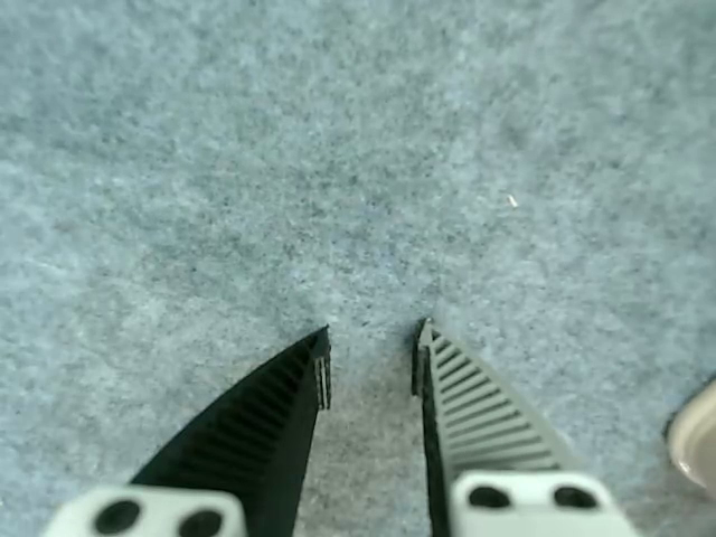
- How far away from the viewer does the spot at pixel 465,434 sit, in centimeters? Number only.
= 8.6
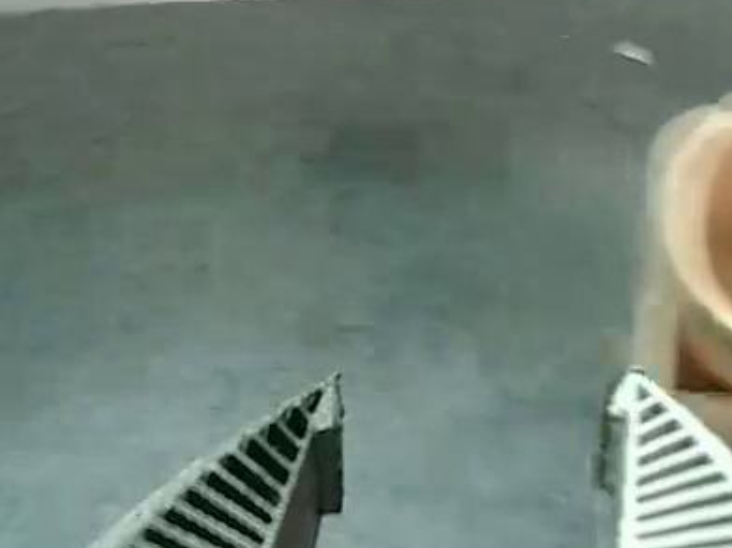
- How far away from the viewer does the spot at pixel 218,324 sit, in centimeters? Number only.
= 38.9
